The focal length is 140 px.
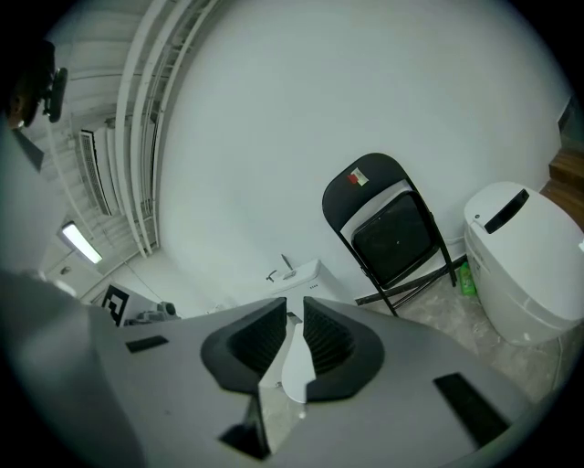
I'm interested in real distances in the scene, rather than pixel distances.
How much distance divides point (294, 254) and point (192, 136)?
1.339m

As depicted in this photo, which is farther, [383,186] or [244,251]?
[244,251]

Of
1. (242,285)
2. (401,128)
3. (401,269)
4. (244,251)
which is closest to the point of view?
(401,128)

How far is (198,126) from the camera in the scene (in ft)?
2.734

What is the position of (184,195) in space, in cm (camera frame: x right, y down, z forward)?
(-117.5, -38.2, 125.4)

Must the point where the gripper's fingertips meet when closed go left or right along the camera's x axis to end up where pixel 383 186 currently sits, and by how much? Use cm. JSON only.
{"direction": "right", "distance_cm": 43.8}

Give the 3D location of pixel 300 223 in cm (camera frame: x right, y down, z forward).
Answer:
(5.3, -4.6, 92.5)

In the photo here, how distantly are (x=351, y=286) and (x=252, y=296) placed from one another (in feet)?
3.710

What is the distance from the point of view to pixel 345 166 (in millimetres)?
664

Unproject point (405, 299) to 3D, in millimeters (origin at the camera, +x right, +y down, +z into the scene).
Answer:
(704, 431, 666)

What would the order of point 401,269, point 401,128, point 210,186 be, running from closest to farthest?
point 401,128, point 401,269, point 210,186

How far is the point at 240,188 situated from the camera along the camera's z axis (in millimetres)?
967

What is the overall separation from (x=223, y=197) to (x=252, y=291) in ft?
3.448

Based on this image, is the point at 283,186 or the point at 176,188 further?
the point at 176,188

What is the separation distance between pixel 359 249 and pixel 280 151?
70.3cm

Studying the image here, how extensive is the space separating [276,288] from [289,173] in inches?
27.33

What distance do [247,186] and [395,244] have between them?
99.3cm

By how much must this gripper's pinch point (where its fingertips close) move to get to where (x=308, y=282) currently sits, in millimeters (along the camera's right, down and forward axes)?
(86, 207, 548)

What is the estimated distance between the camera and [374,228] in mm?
616

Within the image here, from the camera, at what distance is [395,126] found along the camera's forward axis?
473 millimetres

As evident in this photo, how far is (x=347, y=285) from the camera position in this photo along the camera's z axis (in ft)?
3.377

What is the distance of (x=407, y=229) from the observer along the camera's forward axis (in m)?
0.595

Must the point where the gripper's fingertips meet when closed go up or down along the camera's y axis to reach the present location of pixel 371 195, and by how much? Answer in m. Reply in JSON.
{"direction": "up", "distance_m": 0.221}

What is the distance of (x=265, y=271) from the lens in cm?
125.2

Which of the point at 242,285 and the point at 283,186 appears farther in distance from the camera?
the point at 242,285

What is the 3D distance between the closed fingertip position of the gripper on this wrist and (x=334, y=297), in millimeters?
663

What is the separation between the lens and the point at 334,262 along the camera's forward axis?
972mm
